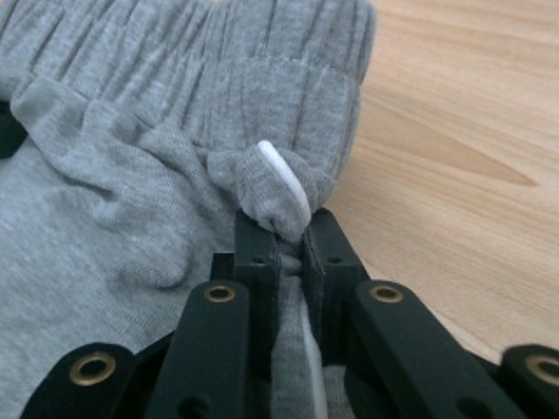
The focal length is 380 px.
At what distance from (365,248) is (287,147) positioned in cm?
5.4

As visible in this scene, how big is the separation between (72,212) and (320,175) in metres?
0.073

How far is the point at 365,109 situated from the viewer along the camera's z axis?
0.164 meters

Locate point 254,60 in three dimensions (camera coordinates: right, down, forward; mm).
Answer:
(-8, -44, 111)

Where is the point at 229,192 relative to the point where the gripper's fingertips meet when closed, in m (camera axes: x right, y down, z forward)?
(-0.014, -0.011, -0.006)

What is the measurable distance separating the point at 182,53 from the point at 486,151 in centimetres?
12.0

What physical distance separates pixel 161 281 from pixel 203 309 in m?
0.034

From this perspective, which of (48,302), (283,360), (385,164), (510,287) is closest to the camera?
(283,360)

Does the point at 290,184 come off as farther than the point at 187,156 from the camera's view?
No

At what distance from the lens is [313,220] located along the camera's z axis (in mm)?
96

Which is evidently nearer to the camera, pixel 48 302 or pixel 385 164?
pixel 48 302

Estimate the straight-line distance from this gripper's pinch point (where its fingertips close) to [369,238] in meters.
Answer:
0.041

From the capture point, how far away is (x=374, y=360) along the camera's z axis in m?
0.062

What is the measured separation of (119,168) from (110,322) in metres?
0.043

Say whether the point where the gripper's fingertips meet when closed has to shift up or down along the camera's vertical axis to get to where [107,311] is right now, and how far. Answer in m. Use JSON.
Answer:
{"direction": "down", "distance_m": 0.020}

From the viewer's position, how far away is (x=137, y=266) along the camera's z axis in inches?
3.78

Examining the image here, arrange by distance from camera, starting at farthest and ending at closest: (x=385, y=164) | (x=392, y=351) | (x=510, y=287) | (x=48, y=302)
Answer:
1. (x=385, y=164)
2. (x=510, y=287)
3. (x=48, y=302)
4. (x=392, y=351)

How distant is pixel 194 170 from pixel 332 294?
5.6 centimetres

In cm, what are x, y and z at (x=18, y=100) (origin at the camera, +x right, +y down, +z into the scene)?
(-7.8, -3.3, 10.7)

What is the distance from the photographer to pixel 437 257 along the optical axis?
0.439 feet

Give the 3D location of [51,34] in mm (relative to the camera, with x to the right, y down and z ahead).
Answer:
(-76, -59, 120)

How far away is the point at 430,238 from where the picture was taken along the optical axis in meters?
0.137

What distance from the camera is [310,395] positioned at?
0.253 feet

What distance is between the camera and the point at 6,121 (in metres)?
0.109

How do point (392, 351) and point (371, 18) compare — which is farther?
point (371, 18)

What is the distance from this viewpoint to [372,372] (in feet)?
0.218

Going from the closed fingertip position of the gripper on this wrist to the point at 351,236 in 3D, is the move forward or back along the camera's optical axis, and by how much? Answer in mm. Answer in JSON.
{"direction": "forward", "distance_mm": 26}
